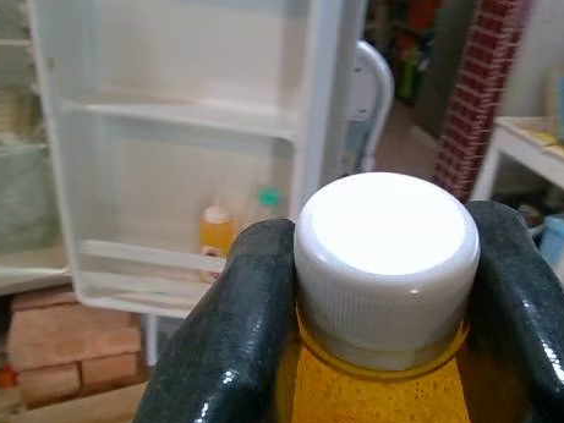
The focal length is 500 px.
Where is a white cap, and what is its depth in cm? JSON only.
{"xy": [387, 243], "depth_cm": 7.1}
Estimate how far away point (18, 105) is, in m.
0.94
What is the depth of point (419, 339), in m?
0.07
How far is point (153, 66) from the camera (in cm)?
68.5
